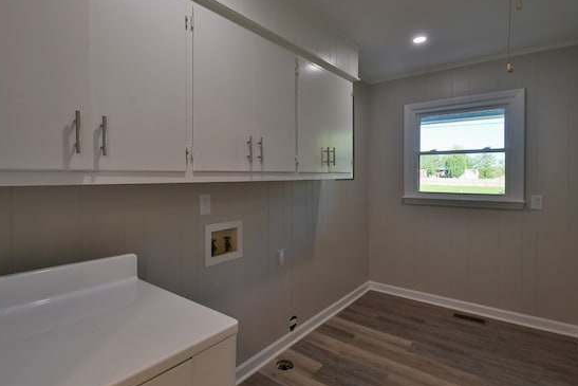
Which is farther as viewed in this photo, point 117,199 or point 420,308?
point 420,308

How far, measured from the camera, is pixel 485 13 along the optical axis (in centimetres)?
228

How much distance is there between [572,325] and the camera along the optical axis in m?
2.89

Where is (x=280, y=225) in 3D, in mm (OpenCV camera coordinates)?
(-68, 249, 2497)

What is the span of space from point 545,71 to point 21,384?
3883mm

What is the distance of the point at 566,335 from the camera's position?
9.45ft

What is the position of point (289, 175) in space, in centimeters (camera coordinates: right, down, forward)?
(0, -11, 204)

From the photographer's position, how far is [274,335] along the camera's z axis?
97.0 inches

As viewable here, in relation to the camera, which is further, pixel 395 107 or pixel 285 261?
pixel 395 107

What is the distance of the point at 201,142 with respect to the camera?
146 centimetres

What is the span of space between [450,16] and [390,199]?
1.96 m

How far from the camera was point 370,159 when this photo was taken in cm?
389

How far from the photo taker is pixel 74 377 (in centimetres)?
80

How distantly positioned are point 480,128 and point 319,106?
1.88 m

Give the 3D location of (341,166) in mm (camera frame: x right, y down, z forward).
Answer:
(419, -213, 2612)

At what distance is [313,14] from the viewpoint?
2.20 metres

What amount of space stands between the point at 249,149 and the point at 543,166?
108 inches

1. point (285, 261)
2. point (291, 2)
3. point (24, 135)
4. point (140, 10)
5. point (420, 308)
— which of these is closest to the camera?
point (24, 135)

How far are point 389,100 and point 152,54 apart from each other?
9.90ft

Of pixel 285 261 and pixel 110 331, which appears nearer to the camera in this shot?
pixel 110 331

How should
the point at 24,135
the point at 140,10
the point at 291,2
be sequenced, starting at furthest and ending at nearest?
the point at 291,2 > the point at 140,10 > the point at 24,135

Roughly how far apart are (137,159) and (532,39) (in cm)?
321

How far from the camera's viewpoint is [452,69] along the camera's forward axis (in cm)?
332
